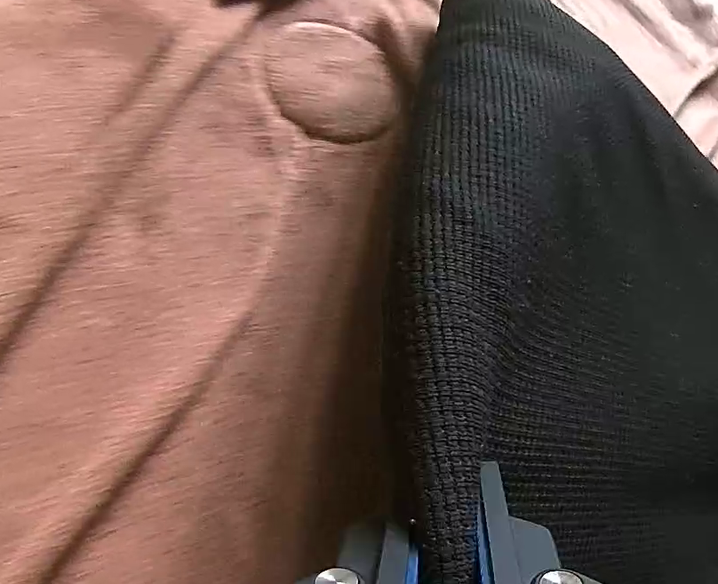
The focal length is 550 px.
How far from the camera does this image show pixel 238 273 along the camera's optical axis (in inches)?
5.67

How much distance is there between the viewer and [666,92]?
1.039ft

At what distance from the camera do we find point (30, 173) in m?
0.12

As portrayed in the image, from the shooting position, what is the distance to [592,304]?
0.14 m

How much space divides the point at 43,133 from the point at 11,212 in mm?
24

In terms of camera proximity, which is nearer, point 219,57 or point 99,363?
point 99,363

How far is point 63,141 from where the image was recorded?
0.13 metres

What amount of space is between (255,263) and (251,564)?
0.258 ft

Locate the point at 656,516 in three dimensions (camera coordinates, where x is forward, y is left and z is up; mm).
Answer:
(141, -91, -70)

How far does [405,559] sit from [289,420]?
6.4 cm

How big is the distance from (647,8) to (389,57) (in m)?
0.30

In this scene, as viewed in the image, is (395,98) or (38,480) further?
(395,98)

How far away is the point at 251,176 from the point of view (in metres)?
0.15

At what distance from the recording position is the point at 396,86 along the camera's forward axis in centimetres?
19.1

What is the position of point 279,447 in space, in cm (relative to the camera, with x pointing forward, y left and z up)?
(13.4, 2.1, -3.9)

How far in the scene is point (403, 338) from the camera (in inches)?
4.21

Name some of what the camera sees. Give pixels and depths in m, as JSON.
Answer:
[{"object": "black knit pants", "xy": [580, 286], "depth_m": 0.140}]

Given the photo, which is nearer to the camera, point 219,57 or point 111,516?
point 111,516
